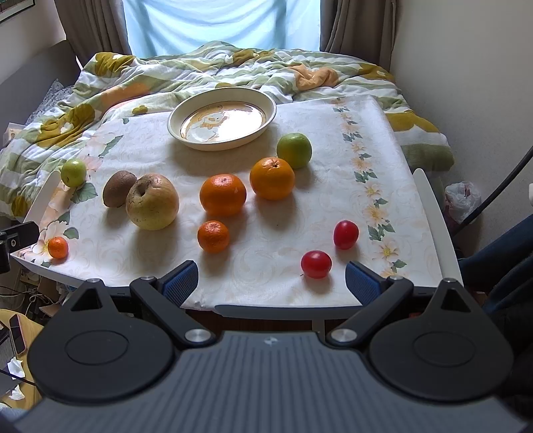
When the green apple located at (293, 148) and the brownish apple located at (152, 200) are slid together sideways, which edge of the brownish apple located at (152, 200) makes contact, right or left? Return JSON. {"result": "right"}
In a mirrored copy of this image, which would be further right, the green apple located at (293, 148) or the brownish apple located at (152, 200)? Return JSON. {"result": "the brownish apple"}
